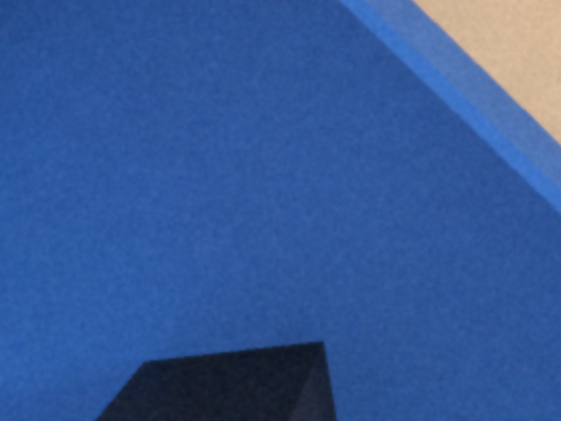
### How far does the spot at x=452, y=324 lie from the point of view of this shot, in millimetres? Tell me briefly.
About 170 mm from the camera.

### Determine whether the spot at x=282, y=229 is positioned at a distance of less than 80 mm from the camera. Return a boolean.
false

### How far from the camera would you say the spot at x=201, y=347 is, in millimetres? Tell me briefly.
Around 179 mm.

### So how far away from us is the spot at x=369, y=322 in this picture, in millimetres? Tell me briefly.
172 mm.

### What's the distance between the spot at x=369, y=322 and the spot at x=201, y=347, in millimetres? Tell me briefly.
Close to 28 mm.

